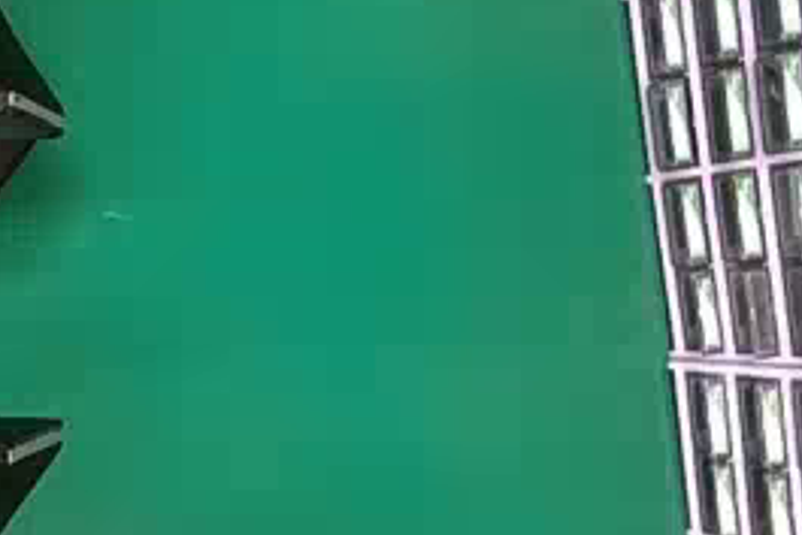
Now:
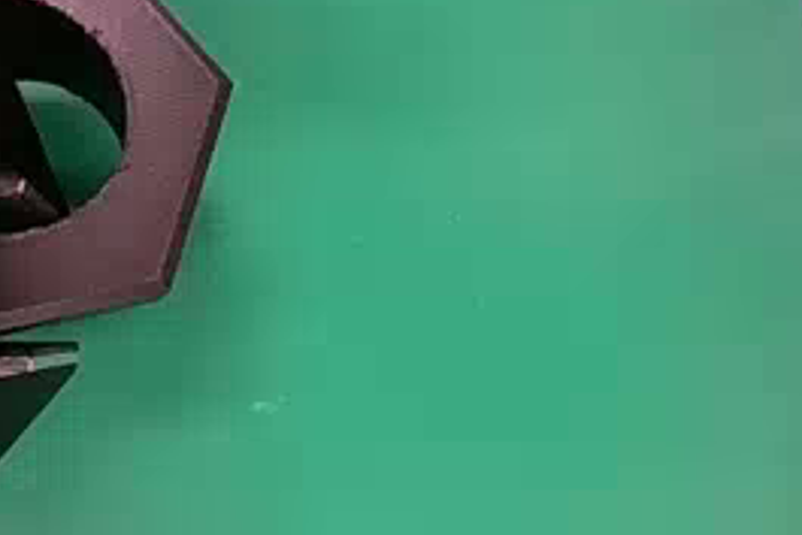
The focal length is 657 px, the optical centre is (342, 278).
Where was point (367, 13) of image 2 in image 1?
out of view
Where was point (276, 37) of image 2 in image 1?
out of view
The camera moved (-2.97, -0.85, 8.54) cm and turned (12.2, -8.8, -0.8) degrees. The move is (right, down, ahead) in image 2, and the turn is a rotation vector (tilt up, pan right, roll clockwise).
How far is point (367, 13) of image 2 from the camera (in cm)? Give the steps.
Same point in image 1: out of view, so can't triangulate
Estimated depth ≈ 41.3 cm
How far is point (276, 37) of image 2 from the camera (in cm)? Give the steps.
Same point in image 1: out of view, so can't triangulate
Estimated depth ≈ 39.7 cm
